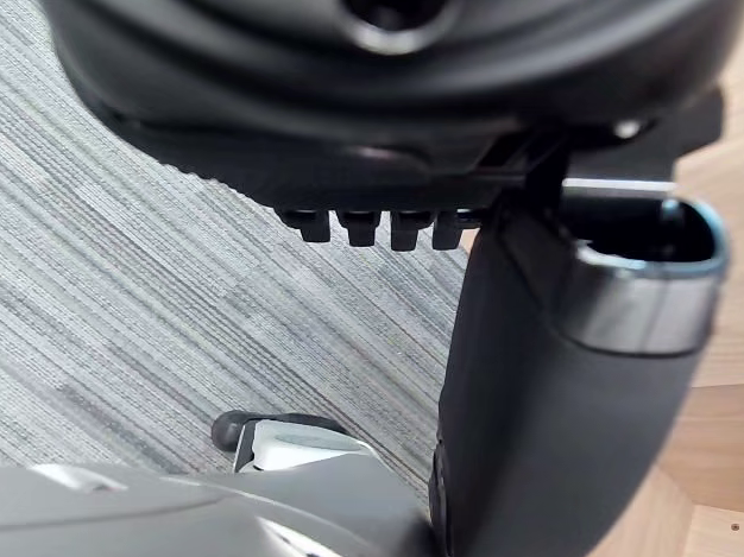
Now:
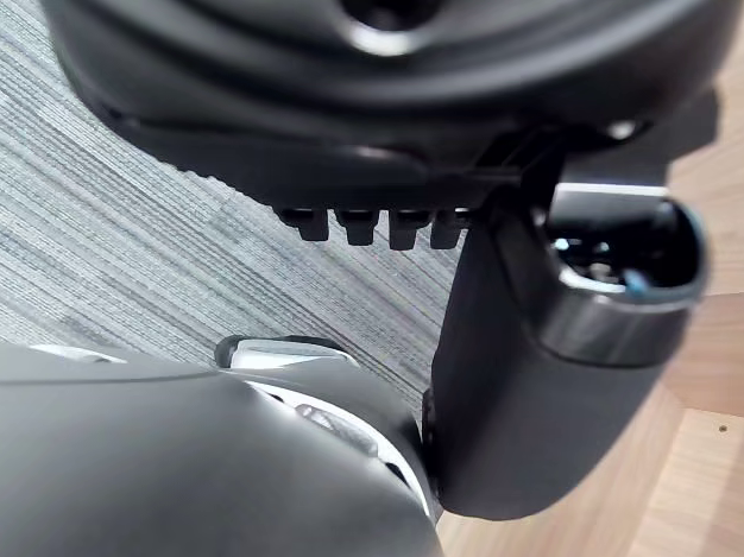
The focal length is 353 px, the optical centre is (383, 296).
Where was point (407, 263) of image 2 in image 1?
[410, 342]
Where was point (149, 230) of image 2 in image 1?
[164, 303]
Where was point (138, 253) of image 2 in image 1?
[149, 324]
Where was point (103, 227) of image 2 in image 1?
[119, 297]
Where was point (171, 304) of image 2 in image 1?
[174, 376]
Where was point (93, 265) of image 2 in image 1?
[102, 334]
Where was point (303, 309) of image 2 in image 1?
[307, 385]
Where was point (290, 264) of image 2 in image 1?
[298, 339]
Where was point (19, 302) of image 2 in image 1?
[18, 367]
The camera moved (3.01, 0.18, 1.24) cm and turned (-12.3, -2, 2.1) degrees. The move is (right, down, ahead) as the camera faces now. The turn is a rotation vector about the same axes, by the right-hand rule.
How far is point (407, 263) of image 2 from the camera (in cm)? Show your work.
Match in image 1: (410, 342)
Lens distortion: small
With the camera's turn undone = (410, 342) rotated by (12.3, 2, -2.1) degrees = (423, 265)
Disparity in x = 423 - 407 = 16 px
Pixels from centre = 423 - 383 = 40 px
Depth = (focal length * move right - pixels from centre * move ahead) / disparity = (353 * 3.01 - 40 * 1.24) / 16 = (1062.53 - 49.6) / 16 = 1012.93 / 16 = 63.3 cm
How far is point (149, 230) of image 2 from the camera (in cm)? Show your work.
Match in image 1: (164, 303)
Lens distortion: small
With the camera's turn undone = (164, 303) rotated by (12.3, 2, -2.1) degrees = (176, 235)
Disparity in x = 176 - 149 = 27 px
Pixels from centre = 176 - 383 = -207 px
Depth = (focal length * move right - pixels from centre * move ahead) / disparity = (353 * 3.01 - (-207) * 1.24) / 27 = (1062.53 - (-256.68)) / 27 = 1319.21 / 27 = 48.9 cm
